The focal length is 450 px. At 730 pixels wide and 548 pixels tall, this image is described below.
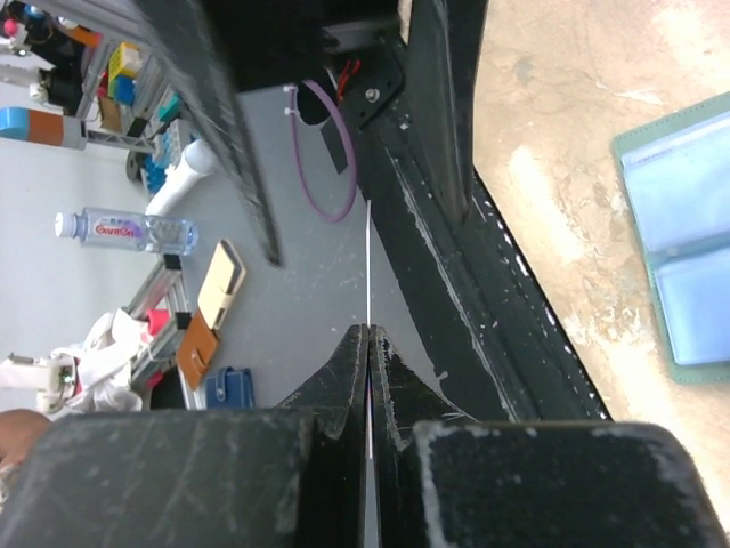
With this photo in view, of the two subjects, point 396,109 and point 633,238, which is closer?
point 633,238

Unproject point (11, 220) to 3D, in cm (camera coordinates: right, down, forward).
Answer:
(-178.5, -29.6, 218.4)

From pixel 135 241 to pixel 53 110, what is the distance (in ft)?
3.722

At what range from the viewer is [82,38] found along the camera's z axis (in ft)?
4.144

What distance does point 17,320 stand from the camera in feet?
6.694

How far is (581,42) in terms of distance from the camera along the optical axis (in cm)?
31.2

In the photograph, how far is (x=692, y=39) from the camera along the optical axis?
267 mm

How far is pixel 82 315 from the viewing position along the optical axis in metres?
2.227

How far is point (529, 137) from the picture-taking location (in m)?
0.337

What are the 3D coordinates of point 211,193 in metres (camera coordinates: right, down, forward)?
(-0.244, -0.131, 0.671)

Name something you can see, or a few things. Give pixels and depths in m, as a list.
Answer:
- open card holder (684, 228): 0.257 m

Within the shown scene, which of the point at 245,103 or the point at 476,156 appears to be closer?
the point at 476,156

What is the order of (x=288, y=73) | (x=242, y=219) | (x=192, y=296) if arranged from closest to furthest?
(x=288, y=73)
(x=242, y=219)
(x=192, y=296)

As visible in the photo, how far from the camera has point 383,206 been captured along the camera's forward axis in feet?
1.407

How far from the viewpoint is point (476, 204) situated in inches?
14.38

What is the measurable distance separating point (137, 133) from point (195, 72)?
3.630ft

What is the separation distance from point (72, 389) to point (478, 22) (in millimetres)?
955

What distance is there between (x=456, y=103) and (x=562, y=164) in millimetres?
211
